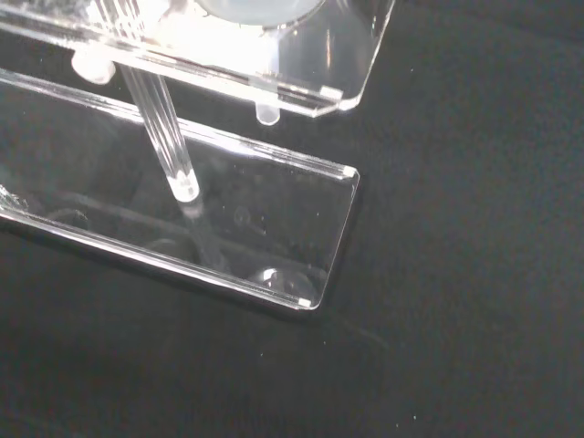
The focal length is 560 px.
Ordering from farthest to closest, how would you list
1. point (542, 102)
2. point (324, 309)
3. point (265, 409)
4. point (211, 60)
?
point (542, 102) > point (324, 309) > point (265, 409) > point (211, 60)

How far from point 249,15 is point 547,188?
26.7cm

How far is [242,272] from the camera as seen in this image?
328mm

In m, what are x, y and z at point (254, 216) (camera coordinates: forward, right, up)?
(0.343, -0.025, 0.002)

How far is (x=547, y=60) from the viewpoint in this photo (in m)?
0.400

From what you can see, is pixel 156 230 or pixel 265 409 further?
pixel 156 230

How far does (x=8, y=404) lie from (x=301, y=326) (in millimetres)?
161

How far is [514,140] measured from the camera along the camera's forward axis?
0.372m

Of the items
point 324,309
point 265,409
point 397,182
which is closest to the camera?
point 265,409

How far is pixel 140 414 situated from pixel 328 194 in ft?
0.546

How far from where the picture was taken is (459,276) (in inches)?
13.03

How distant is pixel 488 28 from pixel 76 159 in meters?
0.304

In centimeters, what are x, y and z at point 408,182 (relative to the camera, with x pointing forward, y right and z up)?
(35.7, 7.3, 2.4)

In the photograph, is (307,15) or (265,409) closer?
(307,15)

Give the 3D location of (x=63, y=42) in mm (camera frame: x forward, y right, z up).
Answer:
(171, -70, 54)

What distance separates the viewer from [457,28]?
0.411 metres

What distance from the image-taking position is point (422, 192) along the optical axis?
1.161 ft

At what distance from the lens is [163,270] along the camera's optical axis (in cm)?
32.9

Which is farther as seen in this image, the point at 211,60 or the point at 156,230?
the point at 156,230

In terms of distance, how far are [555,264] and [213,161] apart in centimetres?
21.8

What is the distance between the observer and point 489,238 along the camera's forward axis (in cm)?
34.2

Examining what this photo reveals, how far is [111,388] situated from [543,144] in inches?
12.01

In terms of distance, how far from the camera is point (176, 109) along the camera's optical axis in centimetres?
37.7
